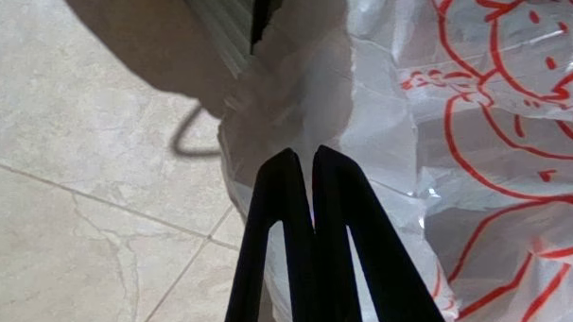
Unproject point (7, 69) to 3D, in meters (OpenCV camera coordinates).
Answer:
(-0.174, -0.057, 0.381)

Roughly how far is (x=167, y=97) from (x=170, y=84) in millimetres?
10

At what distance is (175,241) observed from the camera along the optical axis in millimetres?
509

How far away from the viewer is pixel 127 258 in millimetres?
497

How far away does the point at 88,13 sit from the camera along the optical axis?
386mm

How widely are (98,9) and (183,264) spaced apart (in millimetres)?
232

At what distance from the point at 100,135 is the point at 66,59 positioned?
0.061 meters

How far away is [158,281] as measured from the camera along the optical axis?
52.6 cm

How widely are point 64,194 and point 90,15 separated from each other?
0.434 ft

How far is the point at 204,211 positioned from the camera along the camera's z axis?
50.7cm

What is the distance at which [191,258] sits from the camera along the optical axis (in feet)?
1.730

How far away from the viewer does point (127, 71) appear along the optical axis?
41.6 cm

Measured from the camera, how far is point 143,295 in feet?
1.726

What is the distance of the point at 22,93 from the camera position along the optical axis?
0.393 metres

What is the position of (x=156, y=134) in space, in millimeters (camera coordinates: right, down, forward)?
(-95, -19, 449)

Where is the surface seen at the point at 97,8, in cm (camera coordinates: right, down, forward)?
(-11.8, -9.5, 38.7)

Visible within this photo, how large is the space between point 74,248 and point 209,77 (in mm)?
168

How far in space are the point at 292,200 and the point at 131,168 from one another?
1.184 feet
